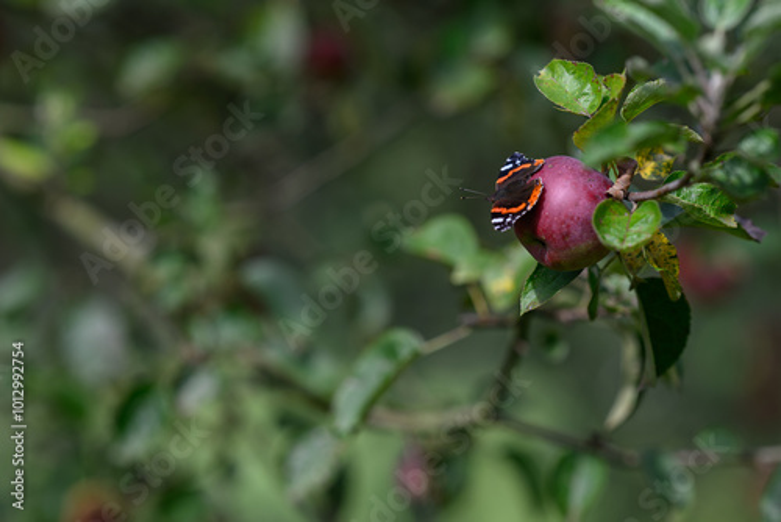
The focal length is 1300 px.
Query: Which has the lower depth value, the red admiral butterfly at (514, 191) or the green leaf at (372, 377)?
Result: the red admiral butterfly
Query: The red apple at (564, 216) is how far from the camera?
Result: roughly 69.8 centimeters
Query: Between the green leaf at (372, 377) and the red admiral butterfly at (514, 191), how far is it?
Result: roughly 20.8 centimeters
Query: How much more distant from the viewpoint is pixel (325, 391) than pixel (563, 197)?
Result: roughly 42.7 centimeters
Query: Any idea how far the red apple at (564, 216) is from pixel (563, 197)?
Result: roughly 1.1 centimeters
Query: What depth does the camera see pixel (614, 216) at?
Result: roughly 68.8 centimeters
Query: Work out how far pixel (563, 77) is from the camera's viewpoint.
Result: roughly 71.9 centimeters
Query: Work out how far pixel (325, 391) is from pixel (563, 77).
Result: roughly 48.7 centimeters
